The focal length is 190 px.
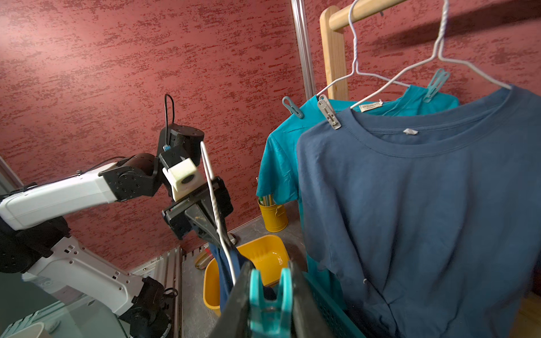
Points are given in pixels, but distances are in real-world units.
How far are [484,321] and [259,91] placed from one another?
0.77 m

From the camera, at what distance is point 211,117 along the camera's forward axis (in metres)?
0.71

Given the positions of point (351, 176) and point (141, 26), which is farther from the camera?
point (141, 26)

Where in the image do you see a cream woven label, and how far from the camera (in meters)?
(369,105), 0.392 meters

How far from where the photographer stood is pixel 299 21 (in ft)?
2.33

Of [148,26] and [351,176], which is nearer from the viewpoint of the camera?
[351,176]

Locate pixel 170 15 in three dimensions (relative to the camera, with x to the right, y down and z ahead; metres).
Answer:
(-0.305, -0.437, 0.576)

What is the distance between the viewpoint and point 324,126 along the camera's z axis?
0.33 m

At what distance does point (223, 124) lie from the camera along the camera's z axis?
2.395ft

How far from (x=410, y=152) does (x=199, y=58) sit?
65.1cm

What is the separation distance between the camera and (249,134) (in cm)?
78.3

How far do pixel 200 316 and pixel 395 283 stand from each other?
0.49 meters

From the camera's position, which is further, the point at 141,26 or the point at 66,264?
the point at 141,26

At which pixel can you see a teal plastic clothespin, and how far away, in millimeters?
(270, 320), 66 millimeters

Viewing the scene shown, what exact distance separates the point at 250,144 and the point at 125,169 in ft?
1.67

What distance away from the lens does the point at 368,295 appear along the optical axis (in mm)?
382

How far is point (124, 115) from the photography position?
0.60 metres

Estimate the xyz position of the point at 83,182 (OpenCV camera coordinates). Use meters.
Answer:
(-0.324, 0.021, 0.329)

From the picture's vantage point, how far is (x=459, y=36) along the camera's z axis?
36.0 cm

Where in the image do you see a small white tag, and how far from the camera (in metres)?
(410, 131), 0.291 metres
